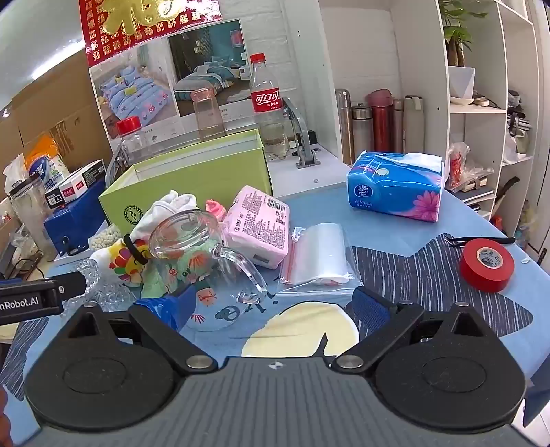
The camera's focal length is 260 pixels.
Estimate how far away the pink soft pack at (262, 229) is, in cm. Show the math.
Physical span ≈ 7.8 cm
Edges: (227, 211), (288, 243)
Apparent span = √((288 - 227)² + (243 - 211)²) = 69 px
Distance = focal length · physical span / apparent span = 260 · 7.8 / 69 = 29.4 cm
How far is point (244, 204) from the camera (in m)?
0.304
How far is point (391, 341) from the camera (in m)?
0.063
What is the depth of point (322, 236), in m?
0.301
